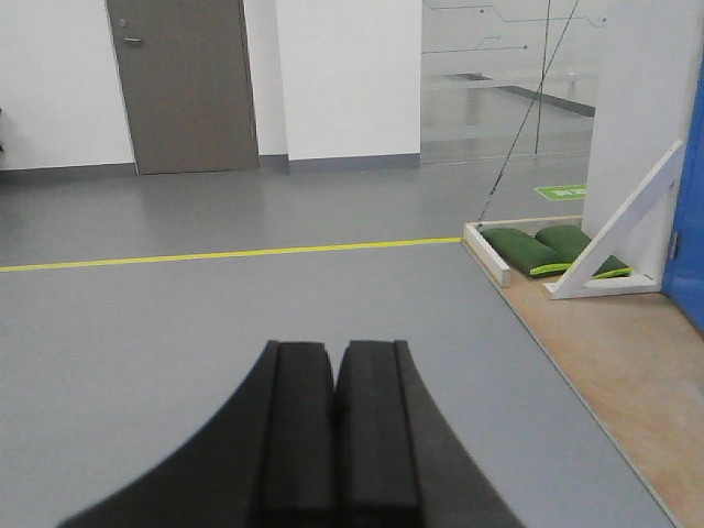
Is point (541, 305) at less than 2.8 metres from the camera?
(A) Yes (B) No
(A)
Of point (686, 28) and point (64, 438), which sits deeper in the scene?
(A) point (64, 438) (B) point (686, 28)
(B)
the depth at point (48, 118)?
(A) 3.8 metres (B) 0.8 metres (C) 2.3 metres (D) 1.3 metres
(A)
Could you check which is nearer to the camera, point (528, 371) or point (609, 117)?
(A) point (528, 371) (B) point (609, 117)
(A)
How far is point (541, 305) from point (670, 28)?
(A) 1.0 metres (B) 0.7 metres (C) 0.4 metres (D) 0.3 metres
(A)
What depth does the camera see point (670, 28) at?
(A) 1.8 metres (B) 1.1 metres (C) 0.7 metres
(A)
